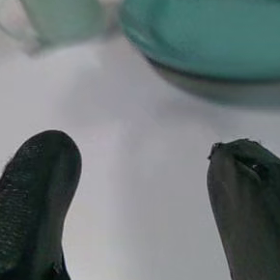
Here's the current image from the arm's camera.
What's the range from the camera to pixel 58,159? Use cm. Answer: approx. 8.1 cm
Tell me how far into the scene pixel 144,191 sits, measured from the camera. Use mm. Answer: approx. 242 mm
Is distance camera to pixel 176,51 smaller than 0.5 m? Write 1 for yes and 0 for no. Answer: 1
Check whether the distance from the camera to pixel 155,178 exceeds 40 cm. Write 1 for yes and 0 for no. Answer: 0
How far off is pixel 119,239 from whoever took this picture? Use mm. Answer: approx. 224 mm
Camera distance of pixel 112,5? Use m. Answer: approx. 0.401 m
